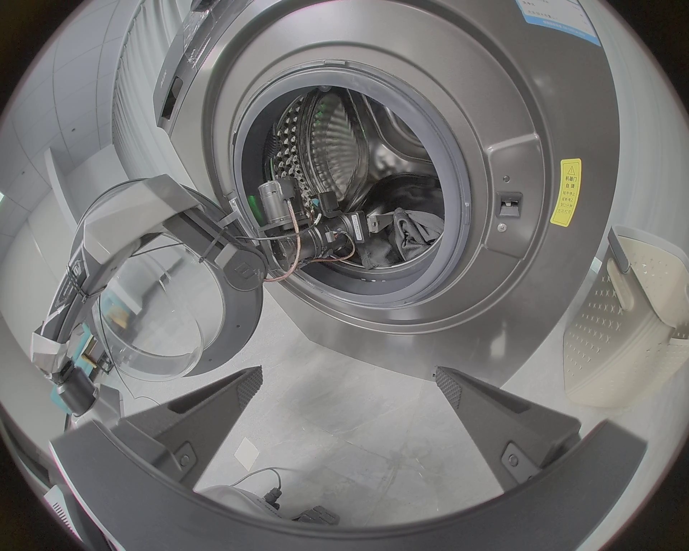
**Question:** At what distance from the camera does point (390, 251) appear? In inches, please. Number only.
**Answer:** 12.9

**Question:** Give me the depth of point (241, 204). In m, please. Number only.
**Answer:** 0.275

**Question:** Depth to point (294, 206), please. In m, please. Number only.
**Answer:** 0.228

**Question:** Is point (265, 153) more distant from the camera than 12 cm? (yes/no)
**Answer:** yes

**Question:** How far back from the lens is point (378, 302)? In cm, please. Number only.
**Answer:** 29.1

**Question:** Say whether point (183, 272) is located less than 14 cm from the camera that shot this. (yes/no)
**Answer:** no

